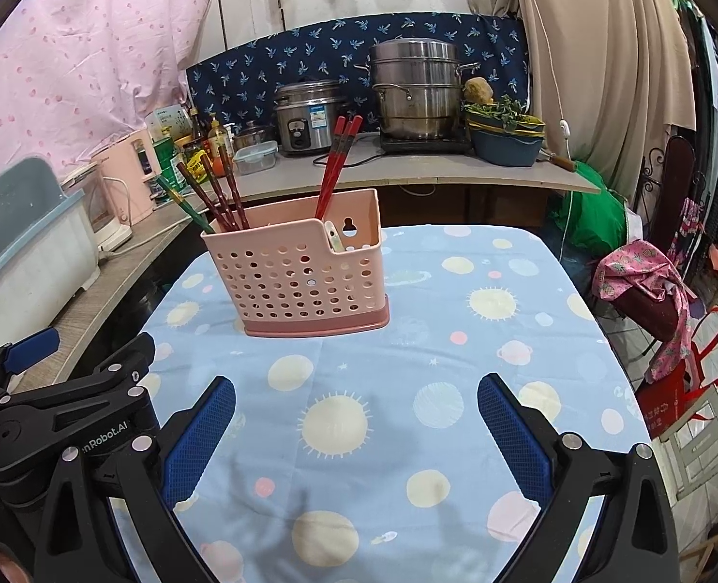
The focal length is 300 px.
Q: depth of the pink perforated utensil basket @ <302, 280>
A: 12.1 in
Q: what is distance of pixel <241, 269> to the camera
A: 12.0 in
Q: What's the depth of the blue planet-print tablecloth @ <403, 357> in this frame?
A: 12.2 in
Q: How much distance separates the camera from pixel <235, 79>?
A: 38.3 in
